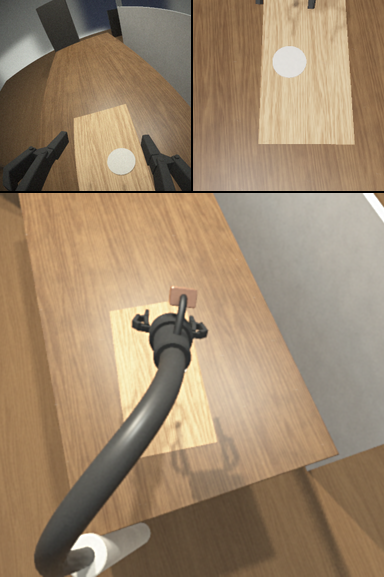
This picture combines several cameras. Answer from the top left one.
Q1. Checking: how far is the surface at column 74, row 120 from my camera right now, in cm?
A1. 43.5

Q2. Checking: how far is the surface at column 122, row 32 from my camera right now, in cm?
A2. 113.7

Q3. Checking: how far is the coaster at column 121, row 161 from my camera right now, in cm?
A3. 27.3

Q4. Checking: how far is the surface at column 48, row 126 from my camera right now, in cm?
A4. 45.8

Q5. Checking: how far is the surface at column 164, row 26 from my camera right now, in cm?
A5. 44.6

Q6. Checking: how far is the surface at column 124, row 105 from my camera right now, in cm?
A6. 40.8

